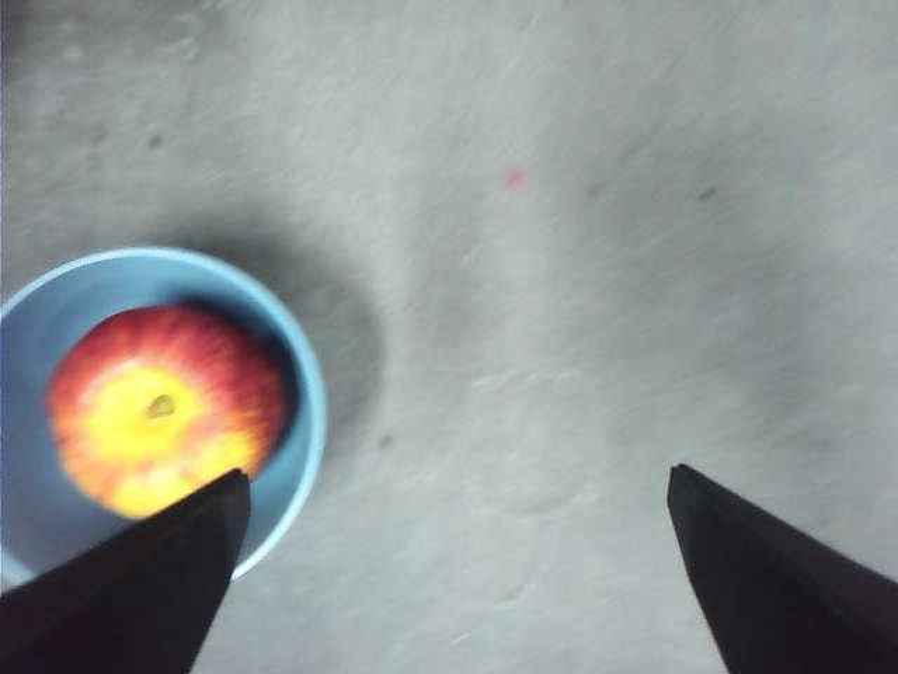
After a 5 centimeters push forward along its pointing axis, is the end effector still shy of the bowl at pixel column 302, row 407? Reply YES or NO. YES
What's the forward offset of the apple at pixel column 162, row 407 from the fingertips along the tool axis (cm)? Just the number. 7.7
Where does the bowl at pixel column 302, row 407 sit laterally compared with the fingertips (cm)? Just the number. Positive means left. +6.0
So is the apple at pixel column 162, row 407 left of the fingers, or right of them? left
